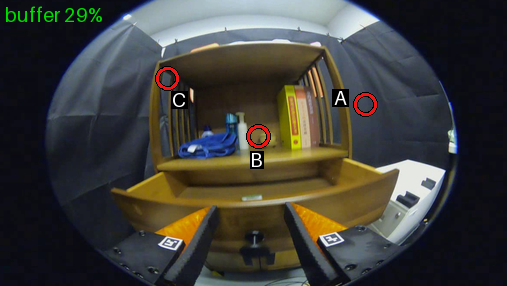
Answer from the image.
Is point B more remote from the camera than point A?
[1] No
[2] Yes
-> [1]
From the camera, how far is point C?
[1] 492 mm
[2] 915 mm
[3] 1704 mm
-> [2]
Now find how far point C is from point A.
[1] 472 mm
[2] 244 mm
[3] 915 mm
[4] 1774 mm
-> [4]
